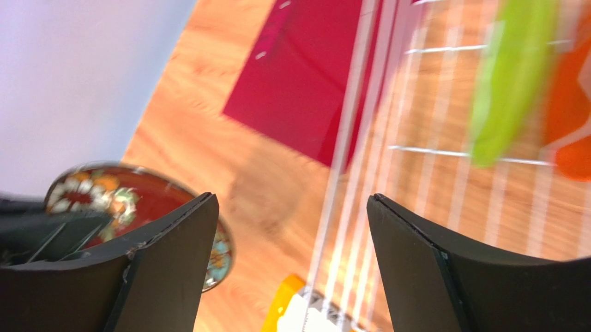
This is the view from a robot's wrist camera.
- How far from the camera would you say point (x=196, y=286) is in cm? Answer in JSON.
- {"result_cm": 11.9}
- Please tell me the depth of point (x=174, y=317) as seen from the camera. (Unit: cm) Answer in JSON.
- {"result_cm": 9.8}
- is point (x=198, y=316) nearer to camera compared to point (x=456, y=92)
Answer in JSON.
- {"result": false}
